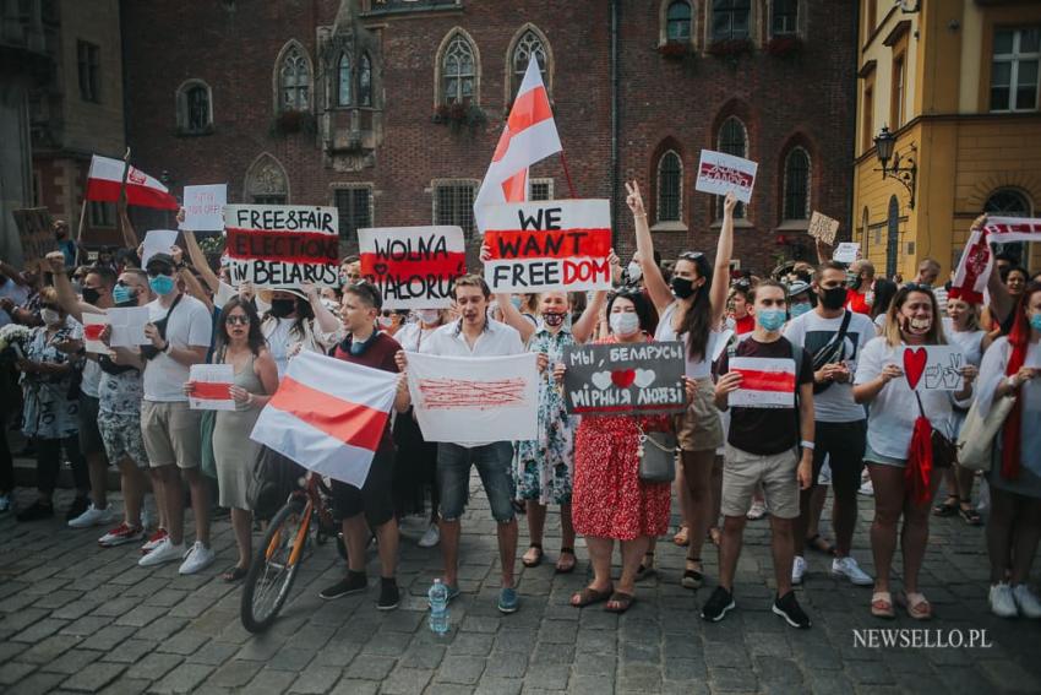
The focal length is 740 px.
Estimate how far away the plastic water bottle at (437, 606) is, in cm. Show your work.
Opposite edges: (438, 578), (439, 635)
True size: about 34.6 cm
Size in pixels = sqrt((439 - 438)^2 + (635 - 578)^2) = 57 px
Depth = focal length * true size / size in pixels = 740 * 34.6 / 57 = 449.2 cm
